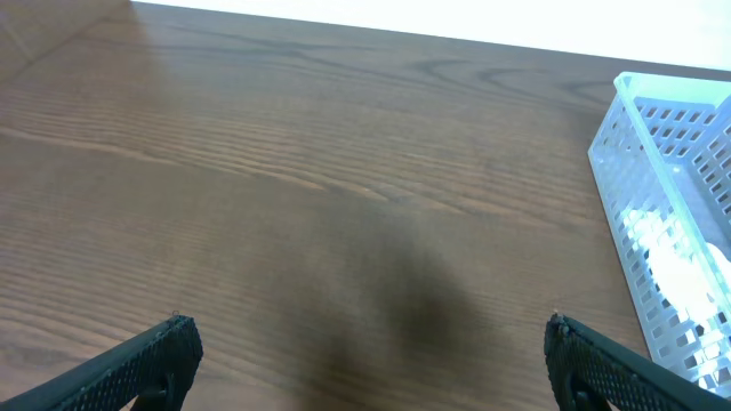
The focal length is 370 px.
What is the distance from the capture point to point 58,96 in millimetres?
456

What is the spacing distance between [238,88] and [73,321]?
0.316 metres

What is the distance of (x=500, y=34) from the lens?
54.7 centimetres

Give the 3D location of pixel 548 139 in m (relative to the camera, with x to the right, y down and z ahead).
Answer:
(0.206, -0.076, 0.423)

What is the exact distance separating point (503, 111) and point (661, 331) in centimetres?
28.8

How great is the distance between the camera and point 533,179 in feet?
1.252

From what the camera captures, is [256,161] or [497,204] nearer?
[497,204]

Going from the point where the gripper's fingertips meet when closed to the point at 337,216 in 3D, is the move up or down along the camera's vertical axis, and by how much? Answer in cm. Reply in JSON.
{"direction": "up", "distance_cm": 2.4}

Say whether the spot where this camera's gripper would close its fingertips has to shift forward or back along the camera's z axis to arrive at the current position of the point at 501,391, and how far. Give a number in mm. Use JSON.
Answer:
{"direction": "forward", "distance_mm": 157}

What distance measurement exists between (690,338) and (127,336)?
38.0 centimetres

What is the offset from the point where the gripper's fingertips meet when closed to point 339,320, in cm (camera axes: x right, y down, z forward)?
(-2.1, 5.3, 18.6)

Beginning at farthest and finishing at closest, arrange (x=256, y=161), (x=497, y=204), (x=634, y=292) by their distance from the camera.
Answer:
(x=256, y=161)
(x=497, y=204)
(x=634, y=292)

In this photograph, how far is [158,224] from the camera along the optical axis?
0.335 m

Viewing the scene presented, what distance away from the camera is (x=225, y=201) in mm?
353

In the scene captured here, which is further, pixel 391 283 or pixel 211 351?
pixel 391 283

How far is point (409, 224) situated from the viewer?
1.118ft

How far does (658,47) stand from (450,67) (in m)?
0.297

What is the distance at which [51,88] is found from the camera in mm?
468

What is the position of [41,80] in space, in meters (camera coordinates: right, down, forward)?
(-0.426, -0.164, 0.479)

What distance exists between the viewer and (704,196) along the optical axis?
36.4 centimetres

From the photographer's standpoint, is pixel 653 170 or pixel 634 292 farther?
pixel 634 292

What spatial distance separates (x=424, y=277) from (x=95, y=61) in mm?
541

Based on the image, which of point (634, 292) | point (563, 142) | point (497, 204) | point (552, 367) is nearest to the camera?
point (552, 367)

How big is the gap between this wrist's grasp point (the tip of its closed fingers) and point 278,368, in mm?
192

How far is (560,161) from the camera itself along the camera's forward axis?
1.309 feet

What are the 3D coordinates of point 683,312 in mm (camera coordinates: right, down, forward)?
(202, 68, 235)

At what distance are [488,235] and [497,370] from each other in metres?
0.117
